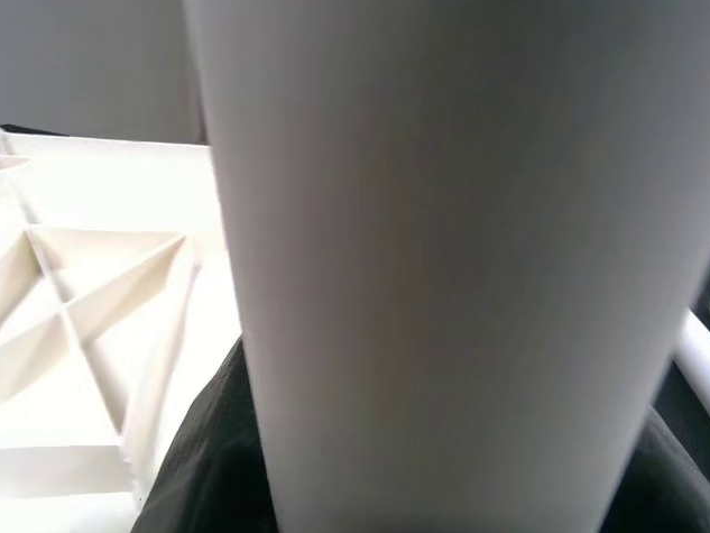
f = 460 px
> Who is nearer to the camera, pixel column 18, row 409 or pixel column 71, row 277?
pixel column 18, row 409
> If I'm looking through this camera, how far away is pixel column 607, row 254 in centimetres?
4.6 centimetres
> How much farther from the camera is pixel column 254, row 432 than pixel column 553, row 35 in centimetres?
2.4 centimetres
